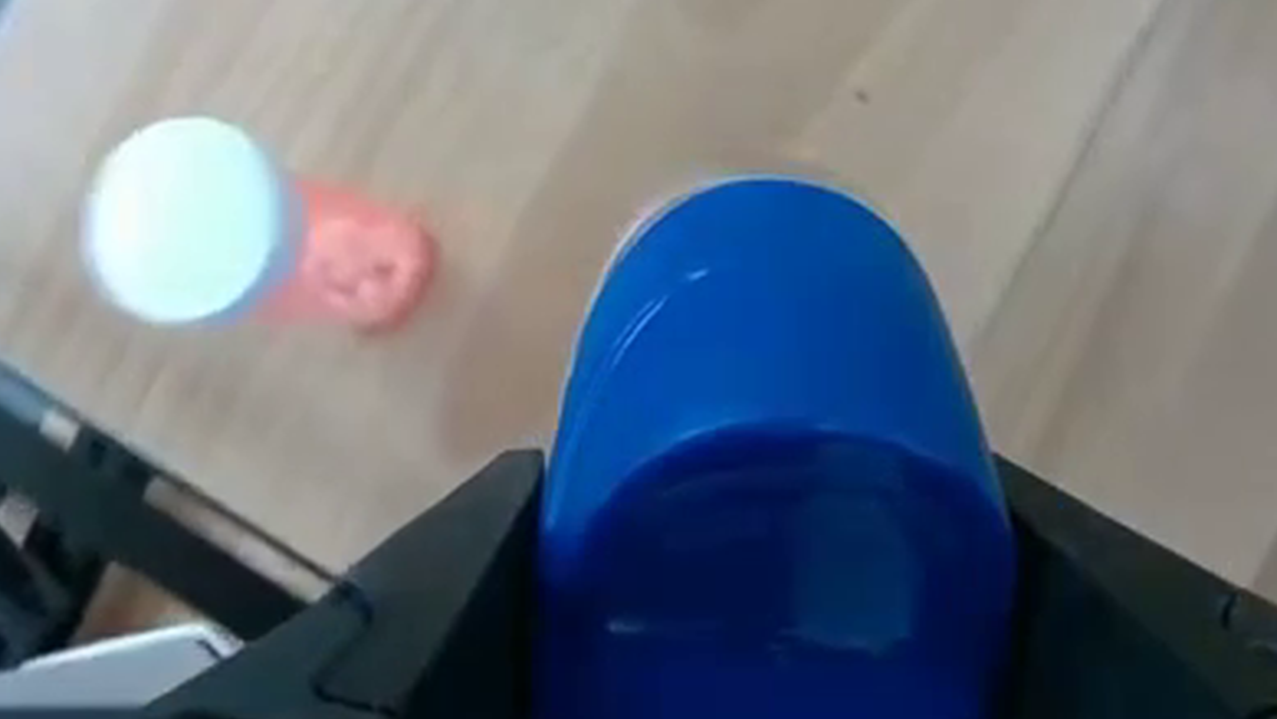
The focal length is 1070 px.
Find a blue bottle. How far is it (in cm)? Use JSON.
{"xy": [776, 536], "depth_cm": 8.2}
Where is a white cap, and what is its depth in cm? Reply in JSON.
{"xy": [185, 234], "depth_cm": 13.5}
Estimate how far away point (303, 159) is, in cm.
19.9
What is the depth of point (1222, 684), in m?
0.062
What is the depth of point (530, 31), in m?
0.193
